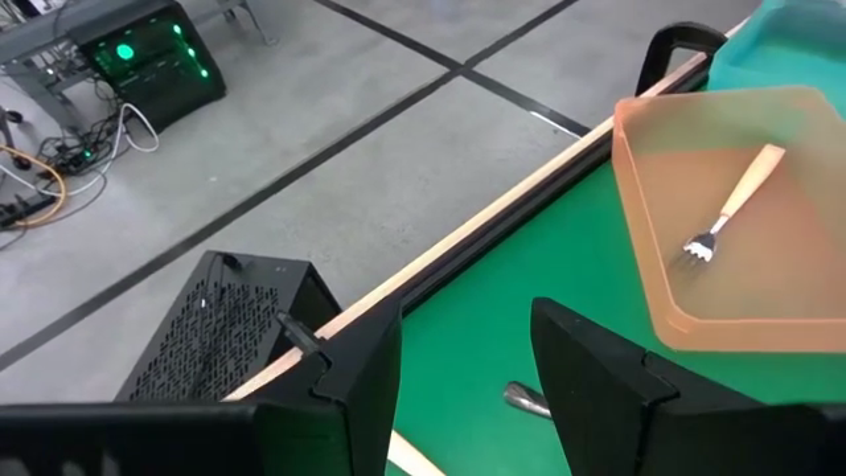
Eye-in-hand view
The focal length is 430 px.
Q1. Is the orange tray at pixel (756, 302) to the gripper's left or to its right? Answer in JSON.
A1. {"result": "right"}

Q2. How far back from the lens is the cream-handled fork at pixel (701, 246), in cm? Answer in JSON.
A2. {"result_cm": 39.2}

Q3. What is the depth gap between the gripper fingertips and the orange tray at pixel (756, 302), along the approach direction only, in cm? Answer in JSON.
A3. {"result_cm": 22.4}

